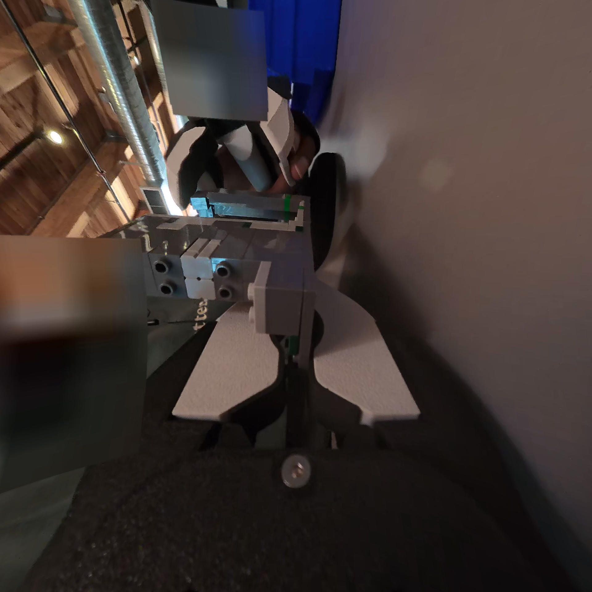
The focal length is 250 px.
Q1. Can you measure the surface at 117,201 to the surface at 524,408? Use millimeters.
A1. About 4386 mm.

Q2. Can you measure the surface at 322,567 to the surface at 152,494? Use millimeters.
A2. About 32 mm.

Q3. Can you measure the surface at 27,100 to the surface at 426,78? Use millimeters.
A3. About 4276 mm.

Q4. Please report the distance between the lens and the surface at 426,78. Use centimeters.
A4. Estimated at 10.9 cm.

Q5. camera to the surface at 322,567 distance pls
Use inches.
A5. Close to 1.5 in.

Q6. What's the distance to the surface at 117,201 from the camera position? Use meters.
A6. The camera is 3.406 m from the surface at 117,201.

